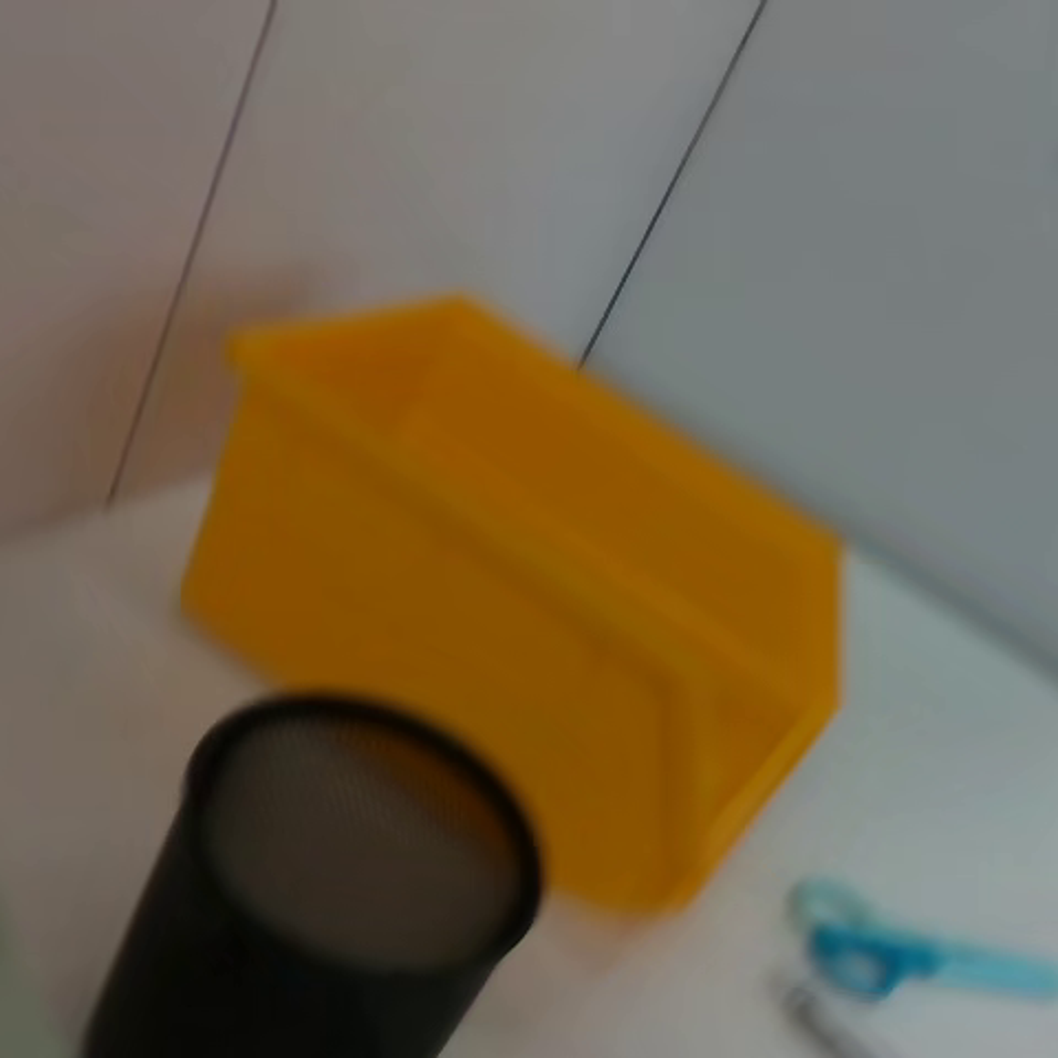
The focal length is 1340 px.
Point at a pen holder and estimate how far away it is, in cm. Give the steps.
Position in the image: (327, 904)
Edge pixels: (161, 853), (486, 979)
Size in pixels = √((486 − 161)² + (979 − 853)²) = 349 px
Real size ≈ 7.3 cm
Depth = focal length × real size ÷ size in pixels = 1340 × 7.3 ÷ 349 = 28.0 cm
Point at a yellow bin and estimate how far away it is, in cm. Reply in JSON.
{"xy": [538, 574], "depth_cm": 39.6}
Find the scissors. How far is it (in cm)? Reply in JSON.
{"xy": [913, 962], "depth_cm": 49.3}
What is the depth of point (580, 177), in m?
0.698
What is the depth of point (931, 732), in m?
0.656
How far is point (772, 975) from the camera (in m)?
0.466
